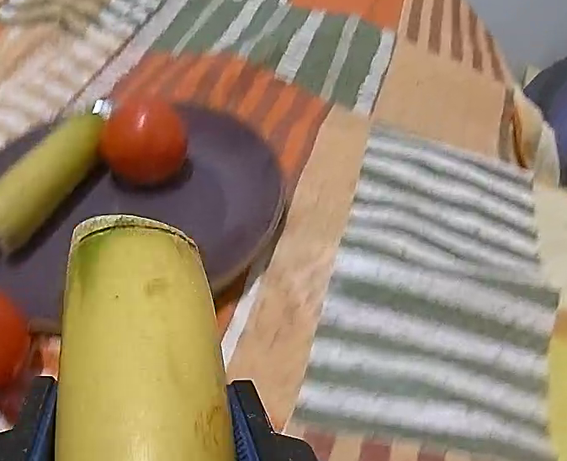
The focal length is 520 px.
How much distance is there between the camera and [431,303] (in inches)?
10.08

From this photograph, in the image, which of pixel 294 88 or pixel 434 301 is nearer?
pixel 434 301

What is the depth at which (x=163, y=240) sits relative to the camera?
0.400 ft

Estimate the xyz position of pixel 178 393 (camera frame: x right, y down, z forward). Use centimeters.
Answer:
(-1.9, 3.1, 9.5)

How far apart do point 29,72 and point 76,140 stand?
18.4 cm

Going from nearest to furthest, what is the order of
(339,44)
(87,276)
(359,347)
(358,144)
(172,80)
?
(87,276)
(359,347)
(358,144)
(172,80)
(339,44)

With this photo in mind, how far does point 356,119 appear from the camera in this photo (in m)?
0.40

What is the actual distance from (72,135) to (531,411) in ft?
0.96

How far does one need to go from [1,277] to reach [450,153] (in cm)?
29.9

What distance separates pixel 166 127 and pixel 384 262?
14.0 centimetres

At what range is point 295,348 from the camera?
23.9cm

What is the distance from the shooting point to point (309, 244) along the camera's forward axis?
0.27 m

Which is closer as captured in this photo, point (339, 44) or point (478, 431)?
point (478, 431)

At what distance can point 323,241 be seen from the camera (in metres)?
0.27

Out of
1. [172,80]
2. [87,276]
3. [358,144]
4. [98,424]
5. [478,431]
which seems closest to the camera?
[98,424]

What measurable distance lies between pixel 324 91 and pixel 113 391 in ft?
1.22

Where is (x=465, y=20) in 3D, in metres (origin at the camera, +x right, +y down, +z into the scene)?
(0.226, -0.240, 0.550)

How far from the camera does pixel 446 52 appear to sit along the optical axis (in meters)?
0.48

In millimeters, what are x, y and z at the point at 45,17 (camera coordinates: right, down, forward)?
(-222, -218, 447)

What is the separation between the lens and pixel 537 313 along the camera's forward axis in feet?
0.83

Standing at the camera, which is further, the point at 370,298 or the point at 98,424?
the point at 370,298

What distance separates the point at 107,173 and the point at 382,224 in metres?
0.17

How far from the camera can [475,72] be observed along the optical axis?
1.555 feet
